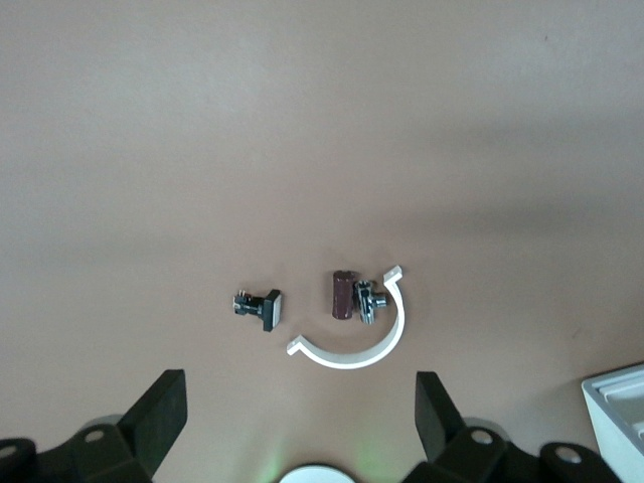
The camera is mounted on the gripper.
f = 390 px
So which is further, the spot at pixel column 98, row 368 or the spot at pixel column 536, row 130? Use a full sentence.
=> Of the spot at pixel column 98, row 368 and the spot at pixel column 536, row 130, the one sitting further away is the spot at pixel column 98, row 368.
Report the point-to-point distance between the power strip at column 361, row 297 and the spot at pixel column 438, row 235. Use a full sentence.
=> There isn't a power strip in this view.
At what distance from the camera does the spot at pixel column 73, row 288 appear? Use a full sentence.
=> Measured from the camera, the spot at pixel column 73, row 288 is 0.563 m away.
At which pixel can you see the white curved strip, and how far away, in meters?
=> column 346, row 360, 0.563 m
